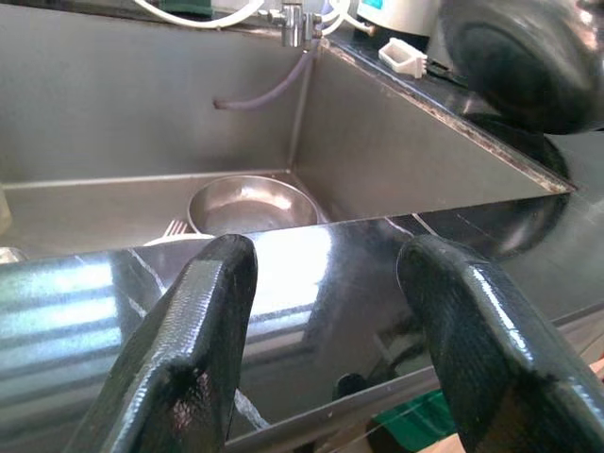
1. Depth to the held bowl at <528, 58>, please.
29.2 centimetres
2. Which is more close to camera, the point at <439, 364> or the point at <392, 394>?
the point at <439, 364>
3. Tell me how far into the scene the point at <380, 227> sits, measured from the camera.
18.8 centimetres
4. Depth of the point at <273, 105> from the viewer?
57.6 centimetres
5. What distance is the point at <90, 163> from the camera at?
50.9 centimetres
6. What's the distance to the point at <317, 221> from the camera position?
53.0 centimetres
